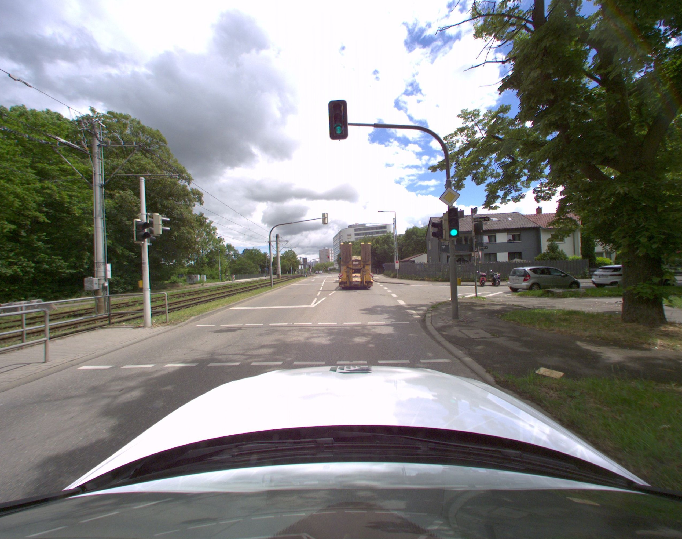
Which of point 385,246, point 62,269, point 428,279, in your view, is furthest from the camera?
point 385,246

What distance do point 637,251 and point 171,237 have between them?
3202 cm

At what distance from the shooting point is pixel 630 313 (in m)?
5.16

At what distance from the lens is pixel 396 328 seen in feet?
21.4

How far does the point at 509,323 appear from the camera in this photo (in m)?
6.18

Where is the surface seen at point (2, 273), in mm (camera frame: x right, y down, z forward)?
(-19846, 246, 15806)

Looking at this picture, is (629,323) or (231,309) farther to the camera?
(231,309)

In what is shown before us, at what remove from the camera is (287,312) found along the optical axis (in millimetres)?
9175

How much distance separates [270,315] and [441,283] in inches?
796

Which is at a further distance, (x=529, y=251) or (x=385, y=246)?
(x=385, y=246)

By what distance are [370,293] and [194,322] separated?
10298mm

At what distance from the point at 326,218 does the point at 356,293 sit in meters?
9.38

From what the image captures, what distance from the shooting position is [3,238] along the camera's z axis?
1834 cm

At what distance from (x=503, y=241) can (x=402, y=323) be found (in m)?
34.9

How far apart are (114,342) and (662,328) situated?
35.5ft

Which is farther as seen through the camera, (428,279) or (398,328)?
(428,279)

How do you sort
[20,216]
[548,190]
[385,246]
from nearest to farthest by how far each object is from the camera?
1. [548,190]
2. [20,216]
3. [385,246]

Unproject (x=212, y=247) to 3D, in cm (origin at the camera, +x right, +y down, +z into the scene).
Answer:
(-2554, -426, 5236)

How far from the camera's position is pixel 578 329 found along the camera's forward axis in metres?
5.06

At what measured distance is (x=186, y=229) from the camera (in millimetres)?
29970

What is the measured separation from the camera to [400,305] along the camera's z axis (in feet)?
35.0

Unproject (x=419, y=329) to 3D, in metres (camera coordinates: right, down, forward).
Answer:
(1.98, 1.50, 6.55)

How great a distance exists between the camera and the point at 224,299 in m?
14.2
